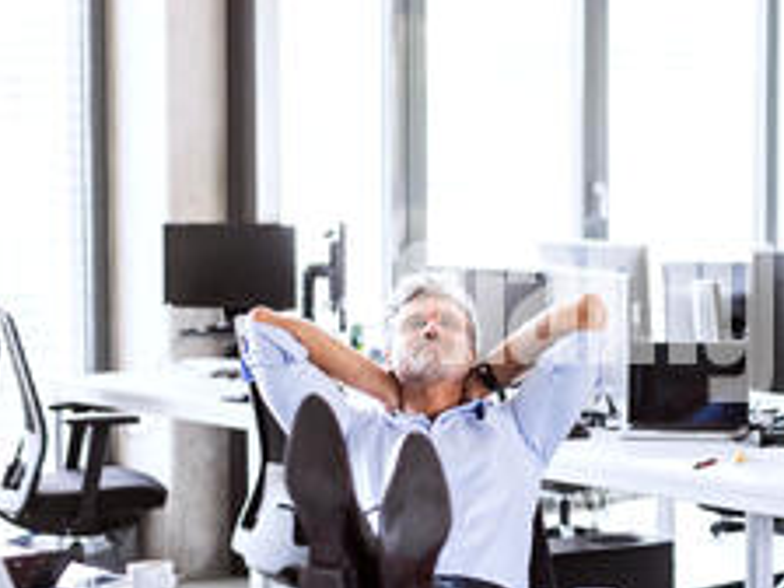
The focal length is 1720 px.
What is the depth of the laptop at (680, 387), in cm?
460.2
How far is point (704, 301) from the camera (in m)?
4.914
